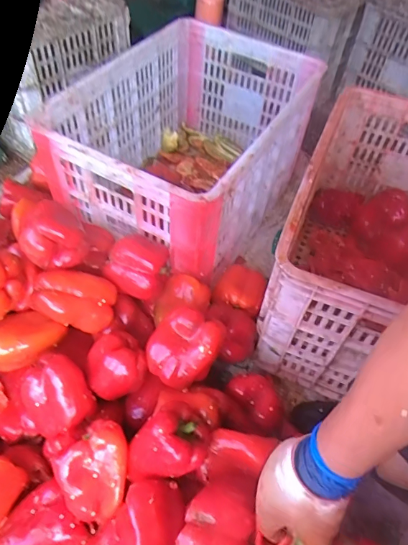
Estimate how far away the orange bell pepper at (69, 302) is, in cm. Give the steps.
Opposite edges: (32, 293), (114, 315)
Physical size ≈ 12.9 cm
Size in pixels = √((114 − 32)² + (315 − 293)²) = 85 px
Focal length ≈ 430 px
Depth = focal length × physical size ÷ size in pixels = 430 × 12.9 ÷ 85 = 65.3 cm
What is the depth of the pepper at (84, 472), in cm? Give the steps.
Opposite edges: (98, 419), (98, 525)
Physical size ≈ 13.1 cm
Size in pixels = 525 − 419 = 106 px
Depth = focal length × physical size ÷ size in pixels = 430 × 13.1 ÷ 106 = 53.1 cm
